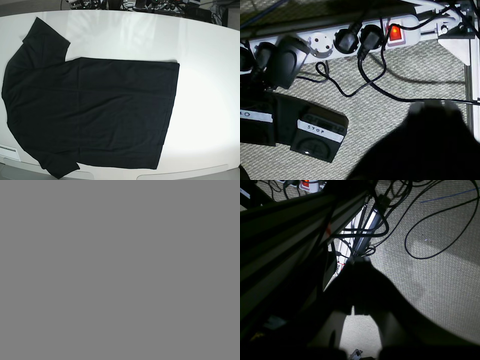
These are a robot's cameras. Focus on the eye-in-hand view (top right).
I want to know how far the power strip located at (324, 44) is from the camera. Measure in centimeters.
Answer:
About 49.8 cm.
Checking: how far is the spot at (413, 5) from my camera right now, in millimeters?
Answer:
About 447 mm.
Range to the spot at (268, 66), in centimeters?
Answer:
About 50.4 cm.
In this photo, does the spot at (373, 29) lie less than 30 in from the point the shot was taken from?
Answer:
Yes.
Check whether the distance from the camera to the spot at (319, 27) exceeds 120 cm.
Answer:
No.
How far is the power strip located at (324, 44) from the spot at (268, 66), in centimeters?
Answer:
About 9.5 cm.
